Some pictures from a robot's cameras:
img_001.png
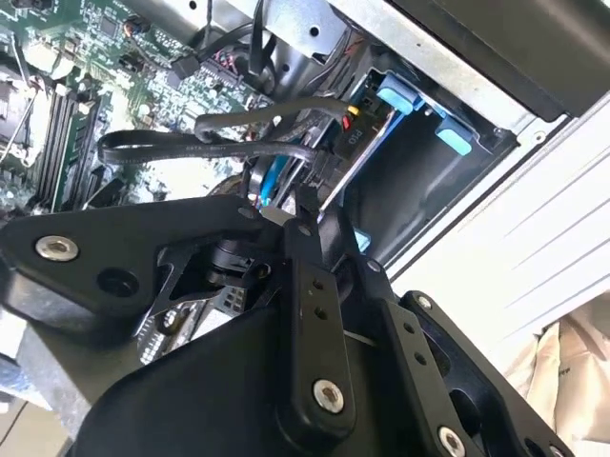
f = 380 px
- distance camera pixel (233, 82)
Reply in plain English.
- In camera coordinates, pixel (233, 82) has a depth of 12 inches.
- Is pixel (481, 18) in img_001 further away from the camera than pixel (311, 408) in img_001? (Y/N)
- Y
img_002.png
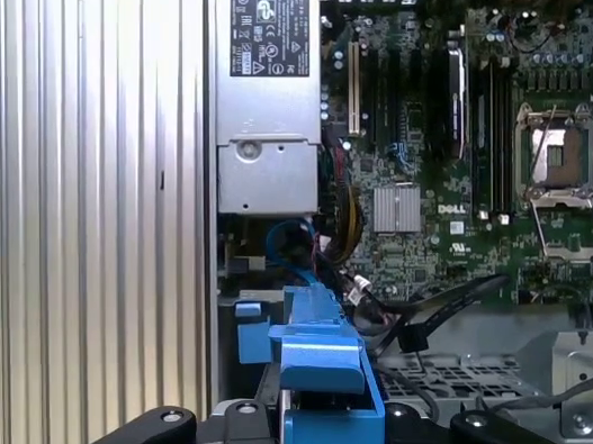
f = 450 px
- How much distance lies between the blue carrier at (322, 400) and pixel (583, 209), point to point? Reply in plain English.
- Going straight from the blue carrier at (322, 400) to pixel (583, 209) covers 17 inches.
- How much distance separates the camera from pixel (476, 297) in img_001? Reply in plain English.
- The camera is separated from pixel (476, 297) in img_001 by 17 inches.
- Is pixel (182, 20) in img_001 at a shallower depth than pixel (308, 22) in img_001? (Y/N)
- N
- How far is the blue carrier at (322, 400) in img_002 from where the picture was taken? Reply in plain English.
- The distance from the camera to the blue carrier at (322, 400) in img_002 is 4 inches.
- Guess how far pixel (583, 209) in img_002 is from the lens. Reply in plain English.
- Looking through the camera, pixel (583, 209) in img_002 is about 17 inches away.
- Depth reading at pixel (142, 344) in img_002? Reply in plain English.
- Pixel (142, 344) in img_002 lies at roughly 17 inches from the camera.
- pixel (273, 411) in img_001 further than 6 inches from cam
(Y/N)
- N
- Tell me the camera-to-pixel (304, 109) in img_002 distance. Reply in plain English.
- From the lens, pixel (304, 109) in img_002 is about 11 inches away.
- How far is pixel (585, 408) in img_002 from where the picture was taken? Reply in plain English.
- Pixel (585, 408) in img_002 sits 14 inches from the camera.
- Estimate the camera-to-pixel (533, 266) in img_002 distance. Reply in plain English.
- From where the picture was taken, pixel (533, 266) in img_002 is about 17 inches away.
